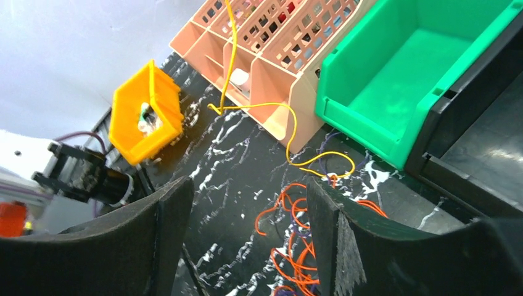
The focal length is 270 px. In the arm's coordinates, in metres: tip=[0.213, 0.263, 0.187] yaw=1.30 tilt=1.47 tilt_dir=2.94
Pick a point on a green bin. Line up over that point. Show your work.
Green bin: at (396, 63)
Going straight down, the gripper lands at: (343, 244)
Offset right in the image: about 0.108 m
Offset up in the image: about 0.199 m
Image right, in the arm's axes = (cos(yaw), sin(yaw)) = (cos(1.30), sin(1.30)) = (0.267, 0.964)
Image up, in the arm's axes = (-sin(yaw), cos(yaw)) = (-0.964, 0.267)
Move = offset right * image right + offset up * image up = 0.108 * (0.267, 0.964) + 0.199 * (-0.964, 0.267) = (-0.163, 0.157) m
New position = tip + move = (0.213, 0.263) + (-0.163, 0.157) = (0.050, 0.420) m
Distance to move = sqrt((-0.163)^2 + 0.157^2) = 0.226 m
Lined up before moving (within 0.02 m)? 0.226 >= 0.02, so no
